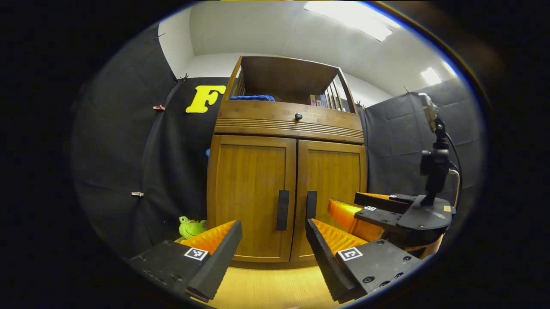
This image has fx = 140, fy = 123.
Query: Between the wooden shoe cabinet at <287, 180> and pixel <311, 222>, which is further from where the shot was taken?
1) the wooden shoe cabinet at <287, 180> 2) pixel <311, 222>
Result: 1
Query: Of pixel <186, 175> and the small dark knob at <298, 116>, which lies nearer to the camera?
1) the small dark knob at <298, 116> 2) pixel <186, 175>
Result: 1
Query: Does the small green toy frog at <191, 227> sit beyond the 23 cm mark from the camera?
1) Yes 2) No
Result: 1
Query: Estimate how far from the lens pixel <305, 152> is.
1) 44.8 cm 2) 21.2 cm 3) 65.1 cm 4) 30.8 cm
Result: 1
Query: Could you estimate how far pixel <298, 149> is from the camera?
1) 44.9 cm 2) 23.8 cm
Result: 1
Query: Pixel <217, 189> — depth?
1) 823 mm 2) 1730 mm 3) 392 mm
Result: 3
